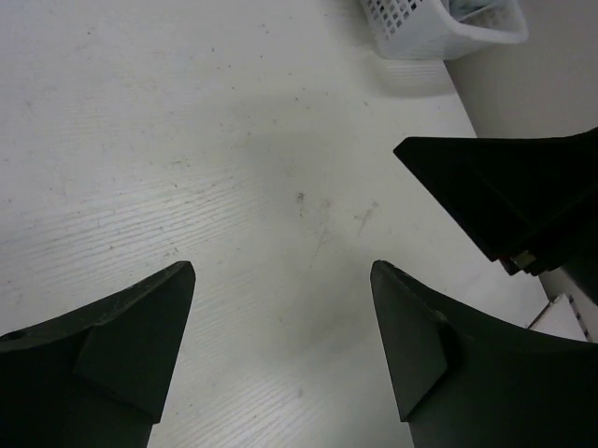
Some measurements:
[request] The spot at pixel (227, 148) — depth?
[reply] 0.317 meters
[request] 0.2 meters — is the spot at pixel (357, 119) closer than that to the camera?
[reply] No
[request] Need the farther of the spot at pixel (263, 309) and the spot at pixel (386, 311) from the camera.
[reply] The spot at pixel (263, 309)
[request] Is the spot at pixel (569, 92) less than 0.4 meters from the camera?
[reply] No
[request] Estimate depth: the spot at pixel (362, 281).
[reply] 0.362 meters
